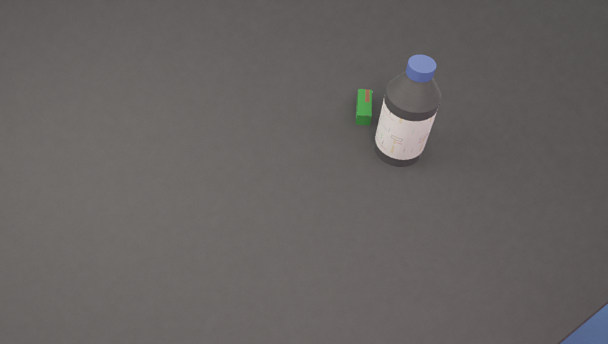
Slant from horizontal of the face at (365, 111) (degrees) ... 1
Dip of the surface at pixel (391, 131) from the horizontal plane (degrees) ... 90
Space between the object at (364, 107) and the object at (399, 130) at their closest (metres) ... 0.02
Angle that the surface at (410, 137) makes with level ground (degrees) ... 90
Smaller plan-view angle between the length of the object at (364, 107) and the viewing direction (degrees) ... 3
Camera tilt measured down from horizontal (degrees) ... 53
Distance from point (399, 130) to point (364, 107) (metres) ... 0.10
